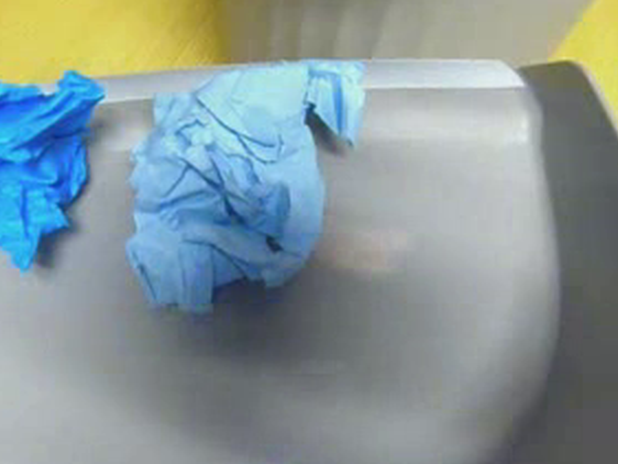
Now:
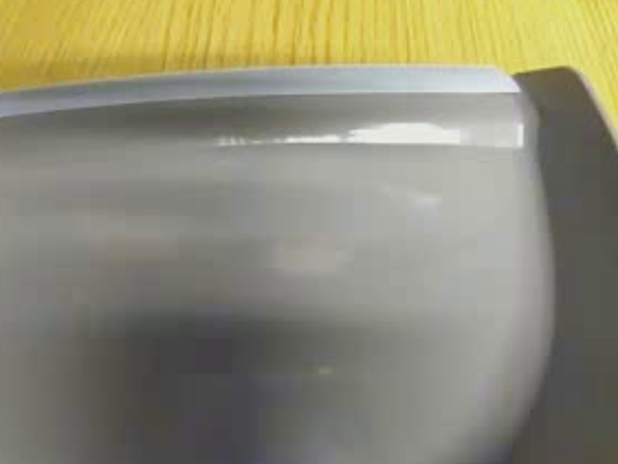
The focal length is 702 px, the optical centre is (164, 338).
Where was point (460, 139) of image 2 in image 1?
moved
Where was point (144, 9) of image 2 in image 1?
hidden
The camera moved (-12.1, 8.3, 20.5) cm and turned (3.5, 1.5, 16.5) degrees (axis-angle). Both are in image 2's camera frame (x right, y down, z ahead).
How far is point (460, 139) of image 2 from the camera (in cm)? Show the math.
In image 1: it moved, so can't triangulate
Depth by eye ≈ 15.6 cm
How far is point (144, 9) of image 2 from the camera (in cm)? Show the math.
In image 1: hidden, so can't triangulate
Depth by eye ≈ 21.5 cm
